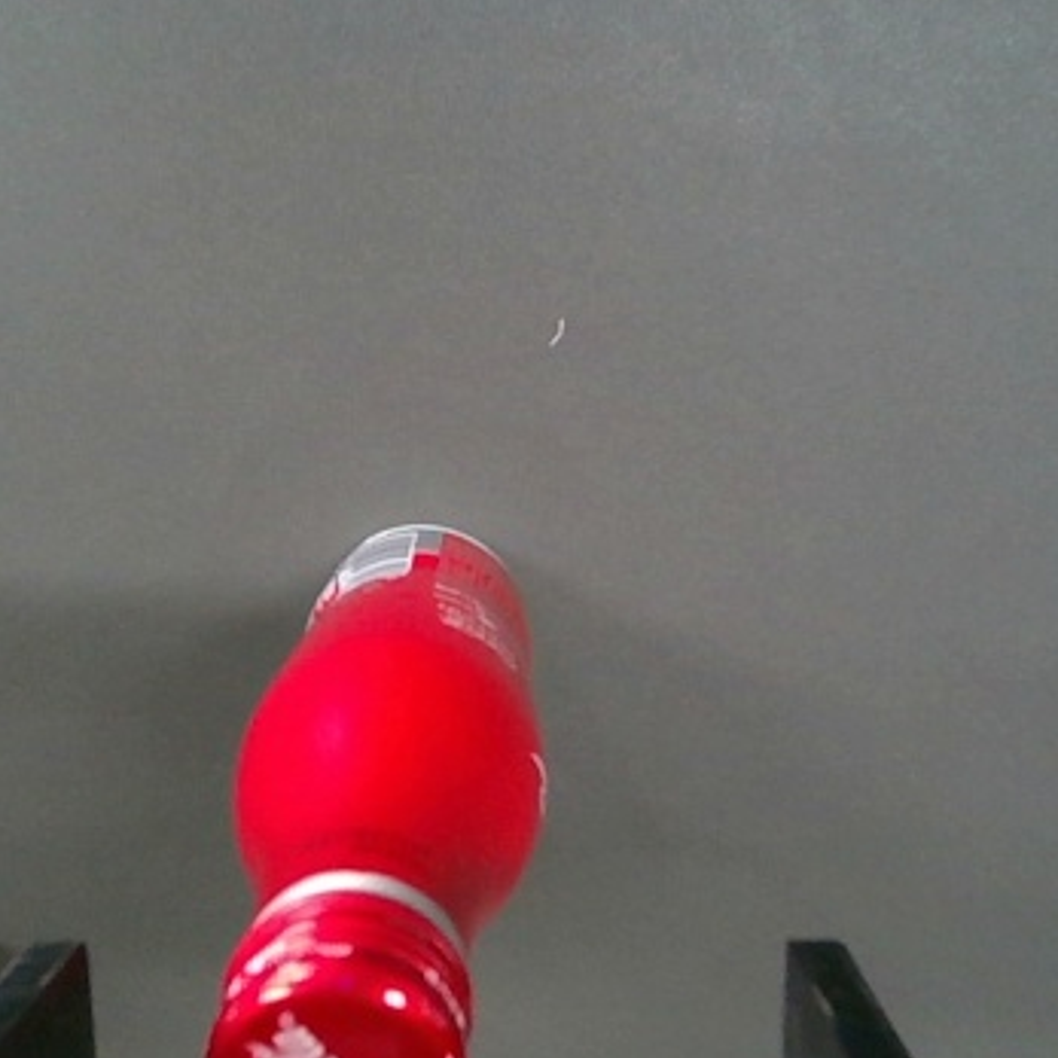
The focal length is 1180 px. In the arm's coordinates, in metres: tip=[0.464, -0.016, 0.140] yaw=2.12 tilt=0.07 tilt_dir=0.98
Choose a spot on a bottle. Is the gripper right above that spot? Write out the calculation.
Bottle: at (385, 760)
Where the gripper would land: (425, 962)
Gap right in the picture ≈ -0.005 m
Gap up in the picture ≈ 0.023 m
Picture right, in the arm's axes = (cos(yaw), sin(yaw)) = (cos(2.12), sin(2.12)) = (-0.522, 0.853)
Picture up, in the arm's axes = (-sin(yaw), cos(yaw)) = (-0.853, -0.522)
Move = gap right × picture right + gap up × picture up = -0.005 × (-0.522, 0.853) + 0.023 × (-0.853, -0.522) = (-0.017, -0.016) m
Target = tip + move = (0.464, -0.016) + (-0.017, -0.016) = (0.447, -0.032) m
Length of the move = √((-0.017)² + (-0.016)²) = 0.023 m
Lined up (within 0.02 m)? 0.023 ≥ 0.02, so no
